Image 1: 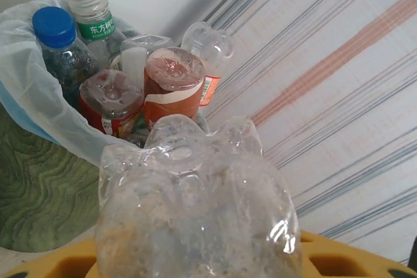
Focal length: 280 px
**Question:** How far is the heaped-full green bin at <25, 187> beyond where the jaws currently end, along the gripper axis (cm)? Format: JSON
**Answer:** {"result_cm": 16.1}

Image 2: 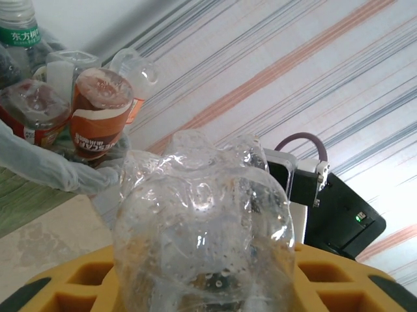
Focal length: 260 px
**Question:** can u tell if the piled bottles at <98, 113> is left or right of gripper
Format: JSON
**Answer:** {"result": "left"}

